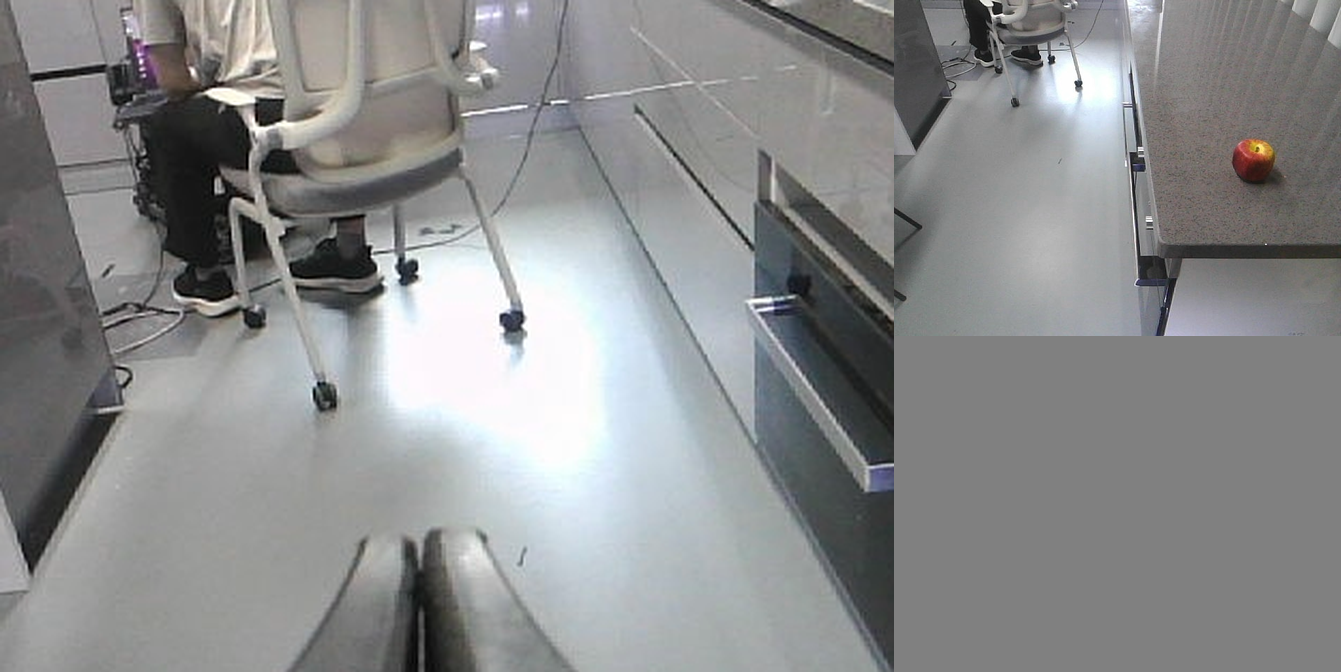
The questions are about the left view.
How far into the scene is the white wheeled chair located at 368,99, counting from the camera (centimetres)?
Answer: It's roughly 206.7 centimetres from the lens.
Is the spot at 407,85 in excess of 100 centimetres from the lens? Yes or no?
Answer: yes
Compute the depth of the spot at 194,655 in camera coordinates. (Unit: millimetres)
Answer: 1503 millimetres.
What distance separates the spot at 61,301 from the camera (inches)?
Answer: Estimated at 81.5 inches.
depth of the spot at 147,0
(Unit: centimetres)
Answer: It's 237.8 centimetres away.
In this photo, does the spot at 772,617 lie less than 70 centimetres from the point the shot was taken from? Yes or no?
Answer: no
